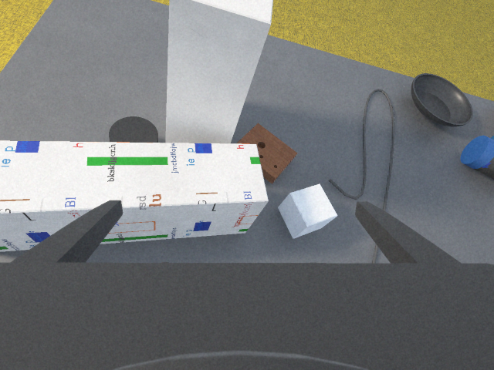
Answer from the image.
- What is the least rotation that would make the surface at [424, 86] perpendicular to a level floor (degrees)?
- approximately 52 degrees
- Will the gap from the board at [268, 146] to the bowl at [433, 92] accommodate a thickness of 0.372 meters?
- no
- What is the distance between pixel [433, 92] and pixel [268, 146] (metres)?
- approximately 0.333 meters
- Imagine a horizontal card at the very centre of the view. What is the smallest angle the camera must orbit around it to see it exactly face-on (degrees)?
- approximately 32 degrees
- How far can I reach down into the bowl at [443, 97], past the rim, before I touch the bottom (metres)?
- approximately 0.020 meters
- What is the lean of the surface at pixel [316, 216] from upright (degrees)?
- approximately 90 degrees
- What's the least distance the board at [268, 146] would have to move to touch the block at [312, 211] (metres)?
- approximately 0.029 meters
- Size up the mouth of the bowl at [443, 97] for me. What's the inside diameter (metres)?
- approximately 0.099 meters
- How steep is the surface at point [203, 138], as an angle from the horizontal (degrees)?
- approximately 90 degrees
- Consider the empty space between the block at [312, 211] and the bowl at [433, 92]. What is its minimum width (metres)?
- approximately 0.248 meters
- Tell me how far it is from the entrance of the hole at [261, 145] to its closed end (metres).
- approximately 0.009 meters
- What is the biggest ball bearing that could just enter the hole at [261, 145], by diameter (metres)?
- approximately 0.009 meters
